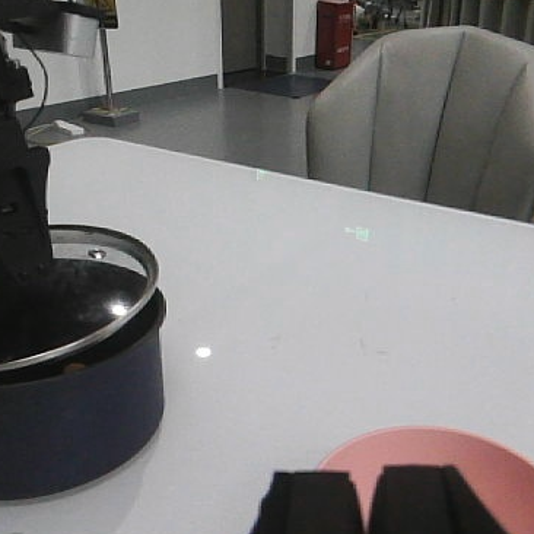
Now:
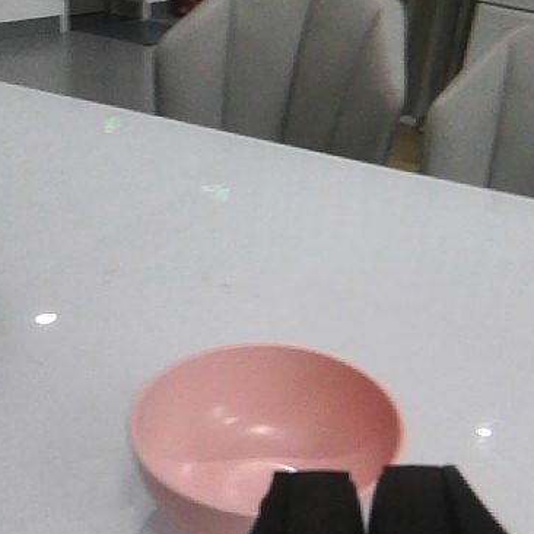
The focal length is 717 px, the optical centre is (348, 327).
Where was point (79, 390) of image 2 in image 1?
[248, 457]
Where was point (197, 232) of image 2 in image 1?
[351, 298]
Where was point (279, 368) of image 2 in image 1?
[438, 449]
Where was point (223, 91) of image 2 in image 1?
[370, 148]
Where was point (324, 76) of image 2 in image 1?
[469, 131]
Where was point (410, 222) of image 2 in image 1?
out of view
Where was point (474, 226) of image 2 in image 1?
out of view
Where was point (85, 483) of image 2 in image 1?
out of view
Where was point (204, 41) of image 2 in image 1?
[354, 103]
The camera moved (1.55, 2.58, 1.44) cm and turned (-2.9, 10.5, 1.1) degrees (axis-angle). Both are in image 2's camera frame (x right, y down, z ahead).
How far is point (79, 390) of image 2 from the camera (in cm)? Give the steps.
Same point in image 1: (248, 457)
Lens distortion: small
With the camera's turn undone = (248, 457) rotated by (2.9, -10.5, -1.1) degrees = (113, 428)
Shift in y = 428 - 390 = 38 px
Pixels from centre = 428 - 327 = 101 px
Depth = (focal length * move down - pixels from centre * move ahead) / shift = (717 * 2.58 - 101 * 1.44) / 38 = (1849.86 - 145.44) / 38 = 1704.42 / 38 = 44.9 cm
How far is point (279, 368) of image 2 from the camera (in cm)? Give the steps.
Same point in image 1: (438, 449)
Lens distortion: small
With the camera's turn undone = (438, 449) rotated by (2.9, -10.5, -1.1) degrees = (308, 411)
Shift in y = 411 - 368 = 43 px
Pixels from centre = 411 - 327 = 84 px
Depth = (focal length * move down - pixels from centre * move ahead) / shift = (717 * 2.58 - 84 * 1.44) / 43 = (1849.86 - 120.96) / 43 = 1728.9 / 43 = 40.2 cm
